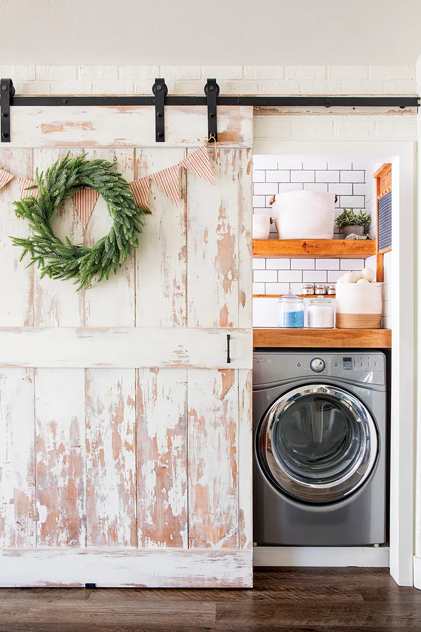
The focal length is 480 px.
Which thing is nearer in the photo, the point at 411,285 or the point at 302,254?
the point at 411,285

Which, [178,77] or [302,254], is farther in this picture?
[302,254]

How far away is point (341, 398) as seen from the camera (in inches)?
87.4

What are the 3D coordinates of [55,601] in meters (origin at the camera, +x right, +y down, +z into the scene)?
(-0.63, 1.17, 1.97)

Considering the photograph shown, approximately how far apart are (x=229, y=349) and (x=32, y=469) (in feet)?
3.28

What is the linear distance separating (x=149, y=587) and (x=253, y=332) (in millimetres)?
1187

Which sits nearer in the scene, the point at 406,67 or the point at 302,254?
the point at 406,67

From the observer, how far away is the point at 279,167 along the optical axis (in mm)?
2846

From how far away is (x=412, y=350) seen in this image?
2.12 metres

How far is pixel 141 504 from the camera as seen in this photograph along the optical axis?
2.07 m

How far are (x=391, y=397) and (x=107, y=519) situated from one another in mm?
1378

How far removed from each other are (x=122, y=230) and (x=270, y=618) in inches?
64.1

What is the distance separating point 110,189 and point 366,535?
1.91m

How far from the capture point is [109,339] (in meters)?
2.06

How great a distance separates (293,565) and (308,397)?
78 centimetres

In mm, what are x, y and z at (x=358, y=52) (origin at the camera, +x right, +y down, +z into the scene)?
(623, -1109, 2027)

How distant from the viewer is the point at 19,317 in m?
2.07

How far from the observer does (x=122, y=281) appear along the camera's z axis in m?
2.07

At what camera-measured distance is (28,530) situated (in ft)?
6.79

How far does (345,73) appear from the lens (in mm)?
2125

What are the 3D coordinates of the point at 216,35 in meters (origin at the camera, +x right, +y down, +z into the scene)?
(0.02, -1.11, 1.91)
